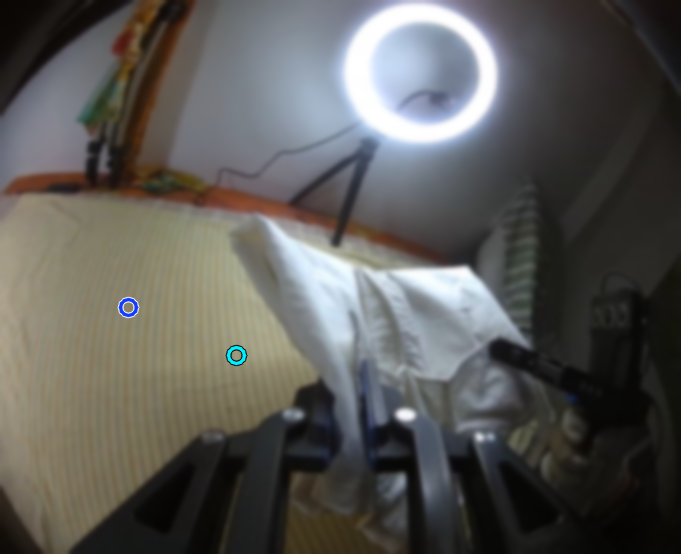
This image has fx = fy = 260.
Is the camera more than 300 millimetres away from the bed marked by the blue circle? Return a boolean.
False

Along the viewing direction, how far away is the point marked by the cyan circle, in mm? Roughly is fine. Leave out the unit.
220

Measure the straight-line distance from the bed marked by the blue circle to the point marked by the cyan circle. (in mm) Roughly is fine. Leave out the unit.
118

